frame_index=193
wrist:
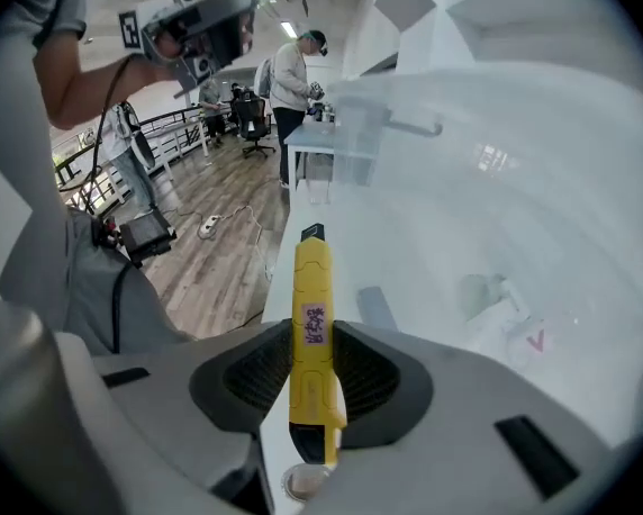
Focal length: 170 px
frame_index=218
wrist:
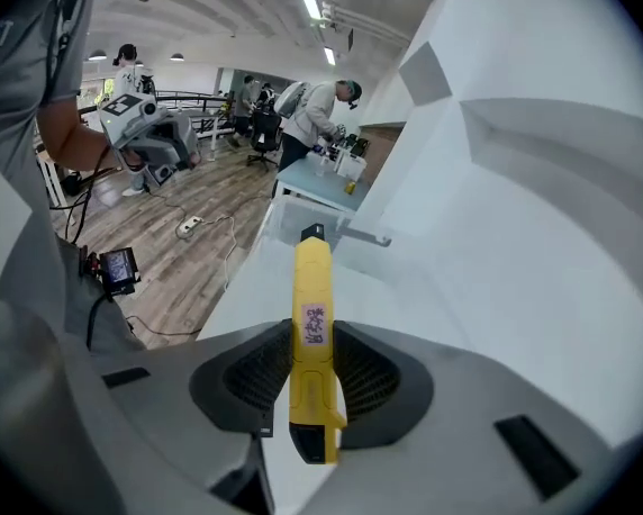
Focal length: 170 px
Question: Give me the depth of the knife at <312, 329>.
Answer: Approx. 10.6 cm

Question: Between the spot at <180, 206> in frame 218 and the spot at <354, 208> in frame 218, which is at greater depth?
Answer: The spot at <180, 206> in frame 218

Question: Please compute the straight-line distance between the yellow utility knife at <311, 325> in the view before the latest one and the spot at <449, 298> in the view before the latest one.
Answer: Approx. 32.1 cm

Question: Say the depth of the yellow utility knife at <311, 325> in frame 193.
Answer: Approx. 10.9 cm

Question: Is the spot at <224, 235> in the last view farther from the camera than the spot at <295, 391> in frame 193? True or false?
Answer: True

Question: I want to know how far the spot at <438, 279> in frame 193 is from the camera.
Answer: Approx. 32.3 cm

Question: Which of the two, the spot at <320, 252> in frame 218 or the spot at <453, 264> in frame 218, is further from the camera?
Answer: The spot at <453, 264> in frame 218

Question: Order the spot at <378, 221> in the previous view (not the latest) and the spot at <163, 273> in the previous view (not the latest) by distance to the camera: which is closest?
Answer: The spot at <378, 221> in the previous view (not the latest)

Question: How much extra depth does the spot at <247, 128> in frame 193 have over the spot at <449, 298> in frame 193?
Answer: Approx. 190.4 cm

